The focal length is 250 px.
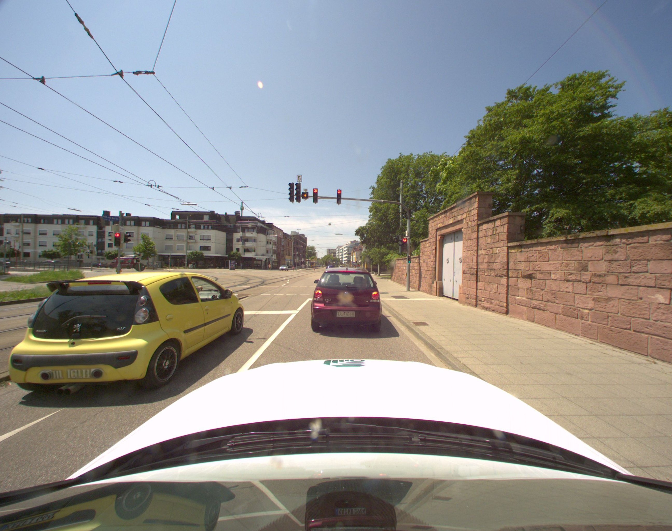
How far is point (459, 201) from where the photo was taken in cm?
967

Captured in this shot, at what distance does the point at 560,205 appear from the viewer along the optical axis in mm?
11333

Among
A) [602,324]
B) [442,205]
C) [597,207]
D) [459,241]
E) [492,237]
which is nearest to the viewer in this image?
[602,324]

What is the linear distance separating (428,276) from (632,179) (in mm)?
11547

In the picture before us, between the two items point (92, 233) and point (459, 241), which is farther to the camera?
point (92, 233)

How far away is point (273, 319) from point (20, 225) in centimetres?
9497

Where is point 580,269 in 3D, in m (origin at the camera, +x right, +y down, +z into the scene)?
(4.65, 0.10, 4.88)

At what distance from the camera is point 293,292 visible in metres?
13.5

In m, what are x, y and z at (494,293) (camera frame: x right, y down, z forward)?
(4.57, 0.86, 7.46)

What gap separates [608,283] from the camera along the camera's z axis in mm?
4344

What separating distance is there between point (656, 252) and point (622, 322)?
1.19m

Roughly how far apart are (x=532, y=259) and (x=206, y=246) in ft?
252

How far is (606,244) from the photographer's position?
4.38 m

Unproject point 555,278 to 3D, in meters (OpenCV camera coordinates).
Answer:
(4.63, 0.31, 5.41)

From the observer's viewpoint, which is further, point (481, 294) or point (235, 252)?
point (235, 252)

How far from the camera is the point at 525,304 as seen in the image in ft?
20.7

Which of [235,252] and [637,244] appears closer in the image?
[637,244]

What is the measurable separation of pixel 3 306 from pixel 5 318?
2.66m

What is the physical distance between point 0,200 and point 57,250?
47949mm

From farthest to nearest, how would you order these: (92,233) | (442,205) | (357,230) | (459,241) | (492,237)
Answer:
(92,233) → (357,230) → (442,205) → (459,241) → (492,237)

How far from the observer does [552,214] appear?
37.4 feet

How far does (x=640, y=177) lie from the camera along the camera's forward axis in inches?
495

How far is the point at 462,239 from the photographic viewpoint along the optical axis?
961 cm
